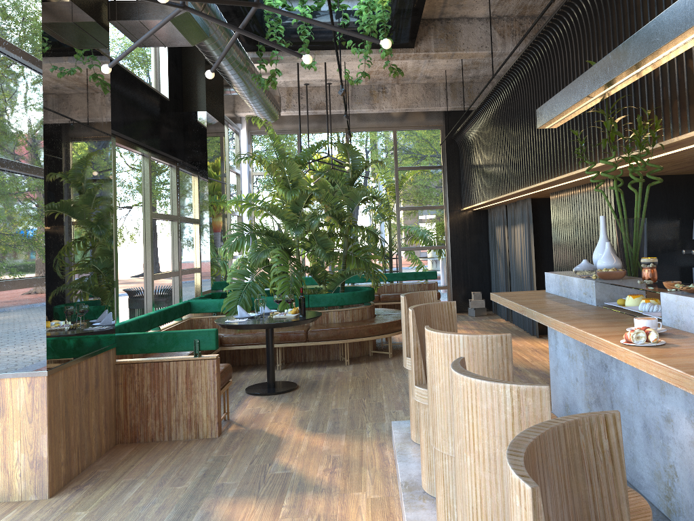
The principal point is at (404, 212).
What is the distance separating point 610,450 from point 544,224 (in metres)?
7.93

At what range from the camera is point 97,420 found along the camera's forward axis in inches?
173

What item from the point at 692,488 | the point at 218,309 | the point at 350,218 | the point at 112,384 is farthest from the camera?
the point at 350,218

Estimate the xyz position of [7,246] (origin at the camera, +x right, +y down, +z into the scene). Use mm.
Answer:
(-2479, 214, 3755)

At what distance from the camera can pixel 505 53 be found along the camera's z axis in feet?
26.9

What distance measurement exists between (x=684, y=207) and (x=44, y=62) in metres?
5.61

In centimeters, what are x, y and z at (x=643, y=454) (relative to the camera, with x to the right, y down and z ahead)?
(121, 123, 305)

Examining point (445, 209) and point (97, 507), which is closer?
point (97, 507)

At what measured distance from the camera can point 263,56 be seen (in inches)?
312

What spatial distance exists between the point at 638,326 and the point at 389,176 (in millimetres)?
9836

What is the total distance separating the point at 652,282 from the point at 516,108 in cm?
474

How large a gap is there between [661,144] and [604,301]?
3.53 feet

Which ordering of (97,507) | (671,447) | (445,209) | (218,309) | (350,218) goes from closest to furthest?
(671,447)
(97,507)
(218,309)
(350,218)
(445,209)

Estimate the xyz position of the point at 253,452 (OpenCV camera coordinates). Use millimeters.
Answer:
(-1095, 1744, 4367)

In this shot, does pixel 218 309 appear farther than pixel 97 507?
Yes

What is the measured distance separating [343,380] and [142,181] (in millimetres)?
3121

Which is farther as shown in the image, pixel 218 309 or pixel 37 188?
pixel 218 309

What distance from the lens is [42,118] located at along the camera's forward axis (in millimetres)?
3804

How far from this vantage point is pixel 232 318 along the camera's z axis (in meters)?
6.29

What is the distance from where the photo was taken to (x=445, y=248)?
39.9 ft

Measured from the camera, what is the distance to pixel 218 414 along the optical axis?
15.7 feet

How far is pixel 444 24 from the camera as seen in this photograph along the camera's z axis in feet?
26.6

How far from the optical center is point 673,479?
275 centimetres
